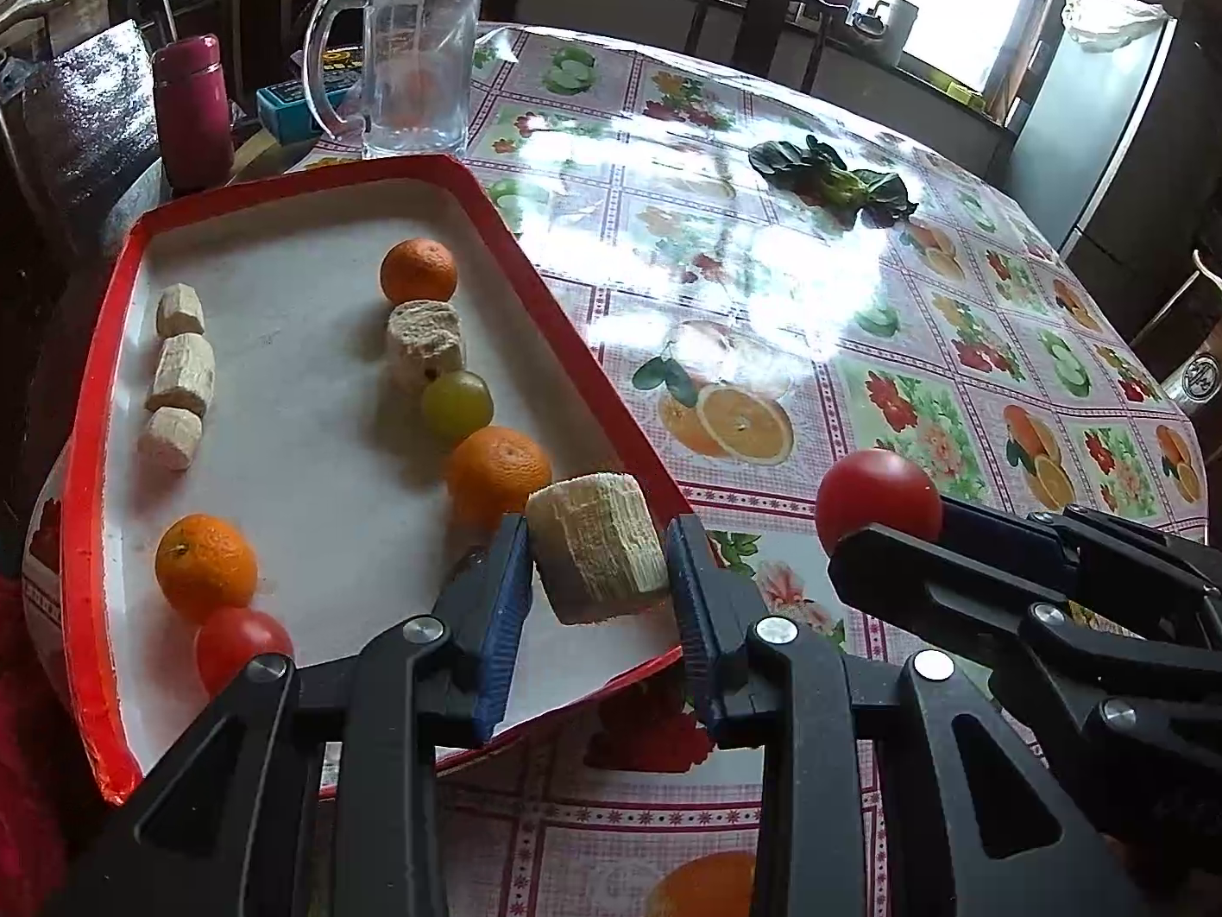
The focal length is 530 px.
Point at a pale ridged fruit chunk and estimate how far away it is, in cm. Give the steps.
Pixel: (595, 560)
Edge pixels: (574, 478), (616, 617)
Size in pixels = sqrt((616 - 574)**2 + (617 - 478)**2) = 145 px
Actual size ~ 3.1 cm
Distance from the camera = focal length * actual size / size in pixels = 530 * 3.1 / 145 = 11.3 cm
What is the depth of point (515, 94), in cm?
43.0
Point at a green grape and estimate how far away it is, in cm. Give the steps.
Pixel: (456, 401)
Edge pixels: (426, 425), (486, 385)
Size in pixels = sqrt((486 - 426)**2 + (425 - 385)**2) = 72 px
Actual size ~ 2.7 cm
Distance from the camera = focal length * actual size / size in pixels = 530 * 2.7 / 72 = 19.9 cm
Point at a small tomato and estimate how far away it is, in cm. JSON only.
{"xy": [241, 645], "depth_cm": 10.7}
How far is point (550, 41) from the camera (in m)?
0.473
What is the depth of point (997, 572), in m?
0.076
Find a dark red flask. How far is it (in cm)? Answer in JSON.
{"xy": [189, 111], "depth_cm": 29.4}
